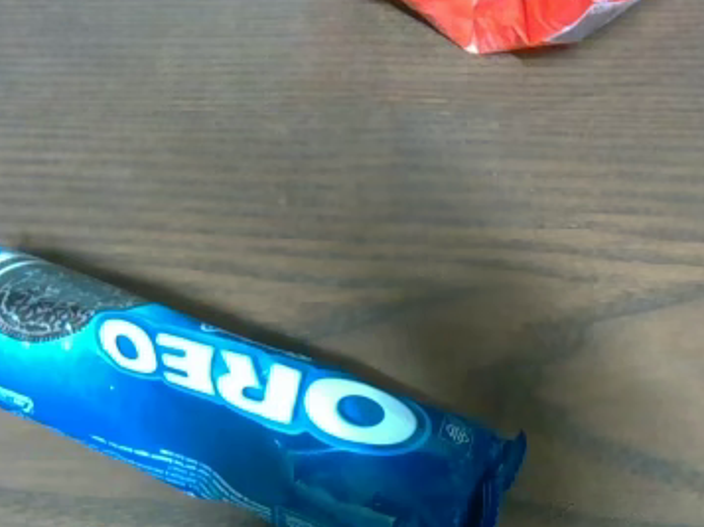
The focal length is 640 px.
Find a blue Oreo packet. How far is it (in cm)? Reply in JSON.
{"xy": [367, 470], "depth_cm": 15.8}
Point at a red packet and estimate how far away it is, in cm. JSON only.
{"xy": [497, 18], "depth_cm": 23.8}
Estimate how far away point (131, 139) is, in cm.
23.9
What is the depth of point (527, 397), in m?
0.20
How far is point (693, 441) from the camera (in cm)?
19.8
